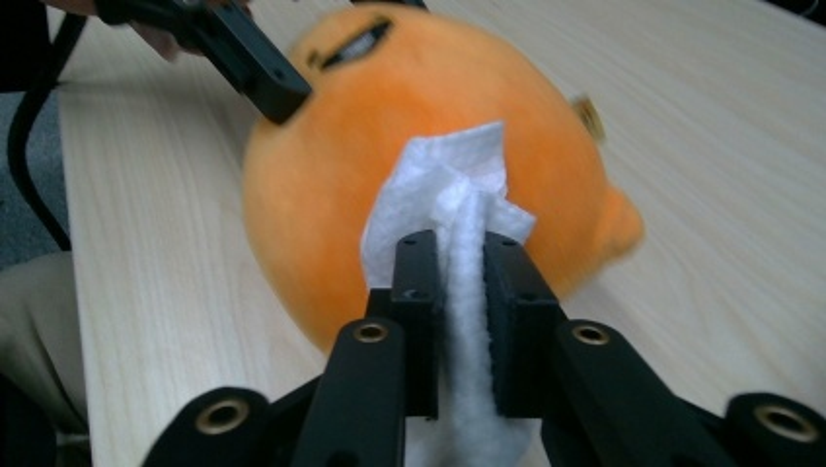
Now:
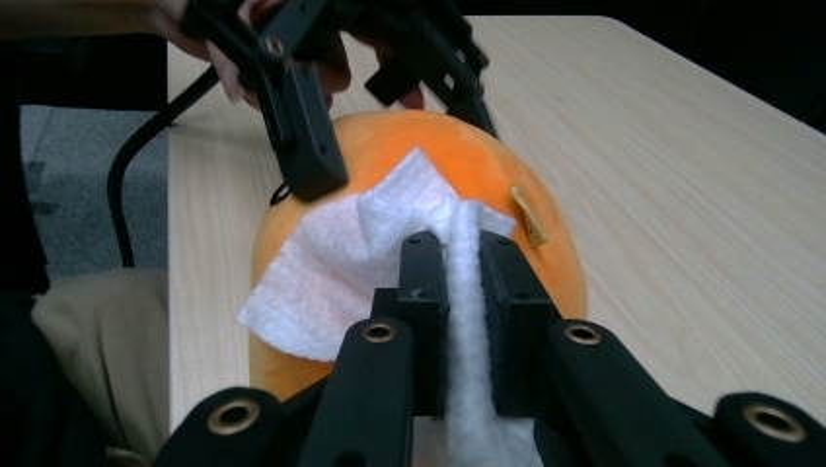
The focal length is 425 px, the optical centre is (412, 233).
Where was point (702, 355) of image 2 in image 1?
[653, 248]
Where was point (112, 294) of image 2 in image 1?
[39, 279]
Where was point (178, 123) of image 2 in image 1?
[66, 80]
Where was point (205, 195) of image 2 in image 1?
[106, 156]
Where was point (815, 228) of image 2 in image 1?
[766, 104]
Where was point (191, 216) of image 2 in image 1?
[92, 181]
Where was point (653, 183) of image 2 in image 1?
[601, 78]
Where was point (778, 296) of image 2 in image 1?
[729, 178]
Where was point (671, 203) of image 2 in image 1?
[619, 97]
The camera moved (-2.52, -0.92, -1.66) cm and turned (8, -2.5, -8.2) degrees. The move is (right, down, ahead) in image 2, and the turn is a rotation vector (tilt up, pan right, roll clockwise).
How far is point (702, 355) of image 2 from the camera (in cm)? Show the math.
In image 1: (653, 248)
Lens distortion: small
Without the rotation = (653, 248) rotated by (-8, 2.5, 8.2) degrees = (674, 347)
Disparity in x = 674 - 702 = -28 px
Pixels from centre = 674 - 412 = 262 px
Depth = (focal length * move right - pixels from centre * move ahead) / disparity = (425 * (-2.52) - 262 * (-1.66)) / (-28) = (-1071 - (-434.92)) / (-28) = -636.08 / (-28) = 22.7 cm
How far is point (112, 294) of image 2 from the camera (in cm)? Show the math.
In image 1: (39, 279)
Lens distortion: small
Without the rotation = (39, 279) rotated by (-8, 2.5, 8.2) degrees = (58, 285)
Disparity in x = 58 - 112 = -54 px
Pixels from centre = 58 - 412 = -354 px
Depth = (focal length * move right - pixels from centre * move ahead) / disparity = (425 * (-2.52) - (-354) * (-1.66)) / (-54) = (-1071 - 587.64) / (-54) = -1658.64 / (-54) = 30.7 cm
